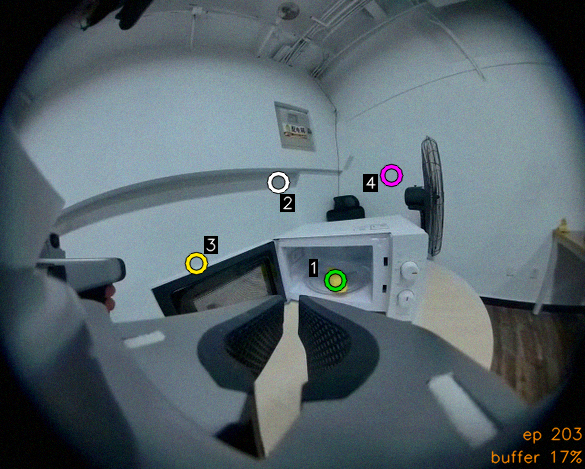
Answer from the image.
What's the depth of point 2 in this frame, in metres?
1.335 meters
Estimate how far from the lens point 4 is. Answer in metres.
1.210 meters
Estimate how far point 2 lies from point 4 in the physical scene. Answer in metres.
1.191 meters
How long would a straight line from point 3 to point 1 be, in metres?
1.083 meters
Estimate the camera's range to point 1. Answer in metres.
0.417 meters
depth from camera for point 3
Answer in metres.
0.970 meters
